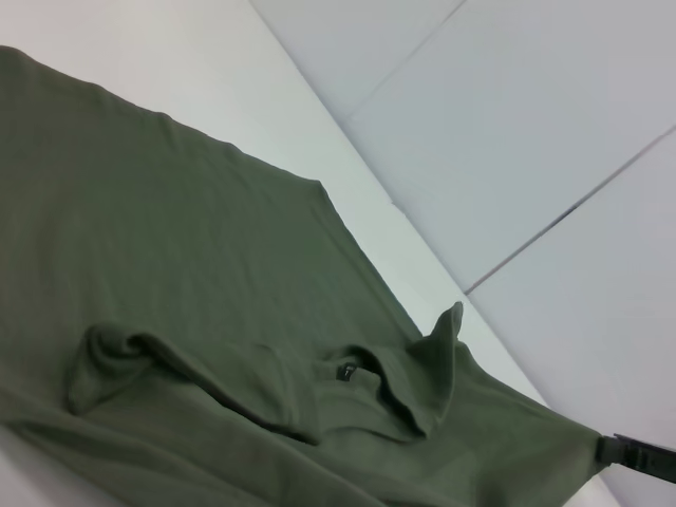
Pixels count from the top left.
Let me know the depth of the point at (259, 266). No need to be exact. Tell me briefly. Close to 48 centimeters.
Please report the distance between the lens and the point at (102, 210). No need to be exact. Tell me briefly. It's 38 centimeters away.
Compute the depth of the point at (228, 317) in camera coordinates. No need to be exact. Tell me briefly. The point at (228, 317) sits about 41 centimeters away.
Could you estimate how far the point at (242, 62) is from the camera? No need to be exact. Tell me briefly. 90 centimeters.
The point at (520, 357) is it farther from camera than the point at (314, 71)? True or false? False
The point at (542, 54): less than 200 centimeters from camera? True or false? True
Distance, the point at (314, 71) to the point at (259, 266)? No need to be exact. Tell me briefly. I'd say 79 centimeters.
